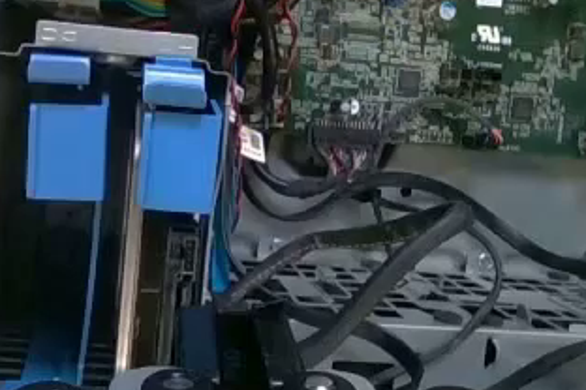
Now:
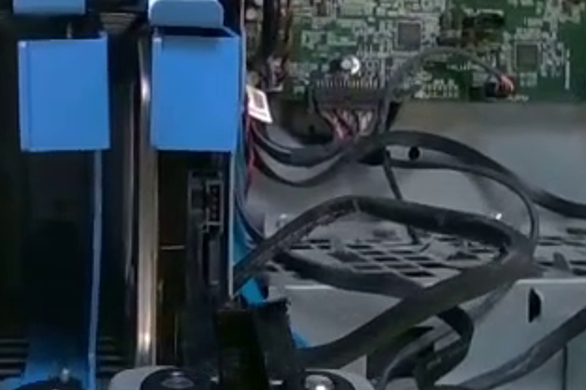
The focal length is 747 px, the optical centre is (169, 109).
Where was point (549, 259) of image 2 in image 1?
[514, 308]
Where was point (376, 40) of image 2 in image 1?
[377, 84]
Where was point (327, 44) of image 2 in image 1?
[330, 85]
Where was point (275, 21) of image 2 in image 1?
[273, 73]
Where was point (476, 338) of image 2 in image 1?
[433, 378]
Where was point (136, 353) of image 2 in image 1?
[114, 375]
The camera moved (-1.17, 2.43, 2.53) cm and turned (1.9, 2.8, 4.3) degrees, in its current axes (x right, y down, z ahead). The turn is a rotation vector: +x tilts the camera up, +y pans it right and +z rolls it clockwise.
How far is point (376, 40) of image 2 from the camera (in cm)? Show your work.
In image 1: (377, 84)
Lens distortion: small
Without the rotation = (377, 84) rotated by (-1.9, -2.8, -4.3) degrees = (337, 95)
Shift in y = 95 - 40 = 55 px
Pixels from centre = 95 - 109 = -14 px
Depth = (focal length × move down - pixels from centre × move ahead) / shift = (747 × 2.43 - (-14) × 2.53) / 55 = (1815.21 - (-35.42)) / 55 = 1850.63 / 55 = 33.6 cm
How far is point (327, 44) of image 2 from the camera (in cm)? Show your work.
In image 1: (330, 85)
Lens distortion: small
Without the rotation = (330, 85) rotated by (-1.9, -2.8, -4.3) degrees = (291, 99)
Shift in y = 99 - 44 = 55 px
Pixels from centre = 99 - 109 = -10 px
Depth = (focal length × move down - pixels from centre × move ahead) / shift = (747 × 2.43 - (-10) × 2.53) / 55 = (1815.21 - (-25.3)) / 55 = 1840.51 / 55 = 33.5 cm
